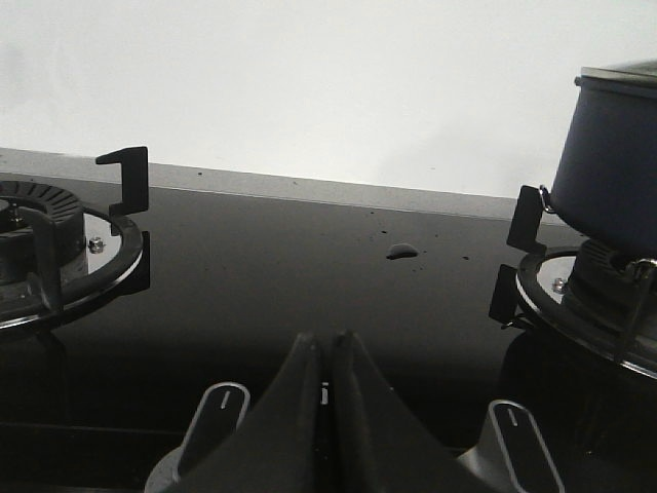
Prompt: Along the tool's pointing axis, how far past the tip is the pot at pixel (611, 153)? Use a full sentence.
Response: In the gripper's forward direction, the gap from the tips to the pot at pixel (611, 153) measures 17.4 centimetres.

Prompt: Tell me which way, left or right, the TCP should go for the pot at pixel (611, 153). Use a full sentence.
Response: To reach the pot at pixel (611, 153), the hand has to go right.

